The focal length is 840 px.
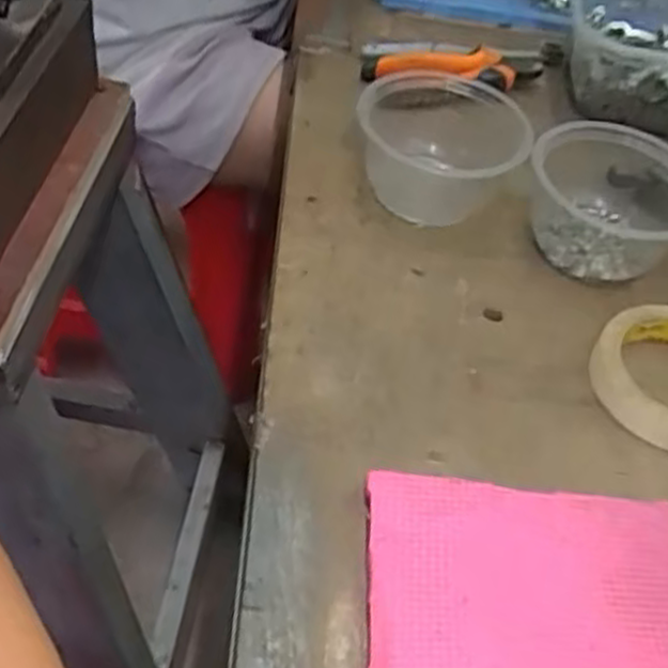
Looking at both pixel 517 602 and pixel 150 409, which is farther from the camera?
pixel 150 409

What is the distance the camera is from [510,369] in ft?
1.667

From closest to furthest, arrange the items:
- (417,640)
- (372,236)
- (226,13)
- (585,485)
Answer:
(417,640) < (585,485) < (372,236) < (226,13)

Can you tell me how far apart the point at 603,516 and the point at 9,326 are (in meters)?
0.372

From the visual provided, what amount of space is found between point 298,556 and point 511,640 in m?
0.105

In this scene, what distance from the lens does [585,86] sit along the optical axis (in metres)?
0.696

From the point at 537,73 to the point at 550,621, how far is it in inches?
18.69

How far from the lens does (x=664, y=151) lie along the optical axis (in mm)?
584

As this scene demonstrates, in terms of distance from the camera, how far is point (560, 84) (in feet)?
2.365

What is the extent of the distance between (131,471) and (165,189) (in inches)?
18.25

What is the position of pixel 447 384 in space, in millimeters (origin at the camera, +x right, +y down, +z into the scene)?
(66, 29, 491)

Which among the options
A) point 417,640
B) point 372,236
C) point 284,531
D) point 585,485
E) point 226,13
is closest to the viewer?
point 417,640

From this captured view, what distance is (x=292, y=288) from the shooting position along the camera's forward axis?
0.524 metres

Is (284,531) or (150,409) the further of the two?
(150,409)

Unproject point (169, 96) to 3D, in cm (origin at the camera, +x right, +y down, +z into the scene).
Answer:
(-17.6, -25.4, 90.5)

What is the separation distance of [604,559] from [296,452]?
6.41 inches

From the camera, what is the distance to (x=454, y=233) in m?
0.581

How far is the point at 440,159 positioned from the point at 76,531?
402mm

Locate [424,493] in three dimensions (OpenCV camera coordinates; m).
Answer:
(0.045, 0.080, 0.423)

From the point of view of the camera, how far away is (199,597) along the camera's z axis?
101.0cm

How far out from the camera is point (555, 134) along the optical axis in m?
0.570

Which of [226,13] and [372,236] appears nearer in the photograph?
[372,236]

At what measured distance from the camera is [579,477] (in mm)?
459
